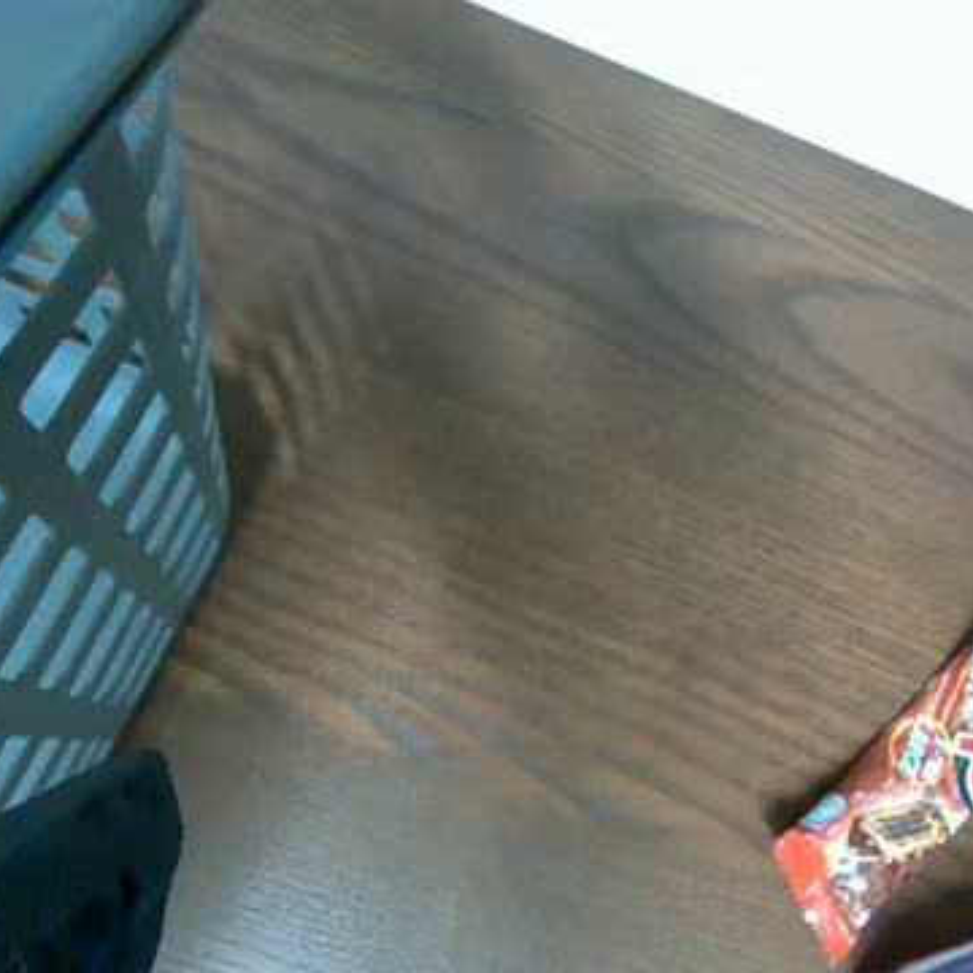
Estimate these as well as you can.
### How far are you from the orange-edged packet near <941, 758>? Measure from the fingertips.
approx. 29.5 cm

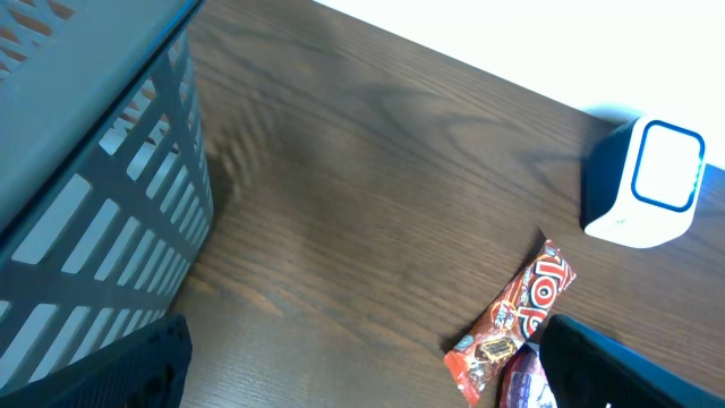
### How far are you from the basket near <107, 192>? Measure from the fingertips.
approx. 11.2 cm

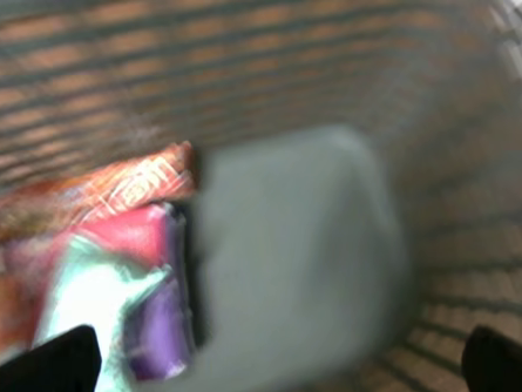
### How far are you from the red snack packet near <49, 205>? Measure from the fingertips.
approx. 28.4 cm

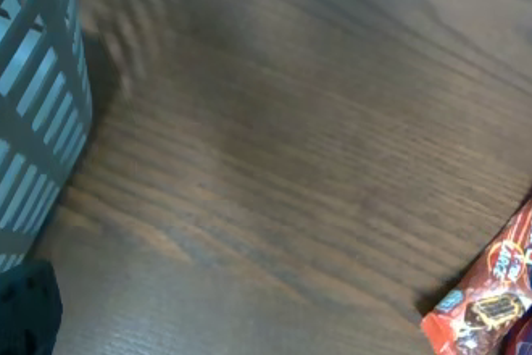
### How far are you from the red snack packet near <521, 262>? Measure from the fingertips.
approx. 29.8 cm

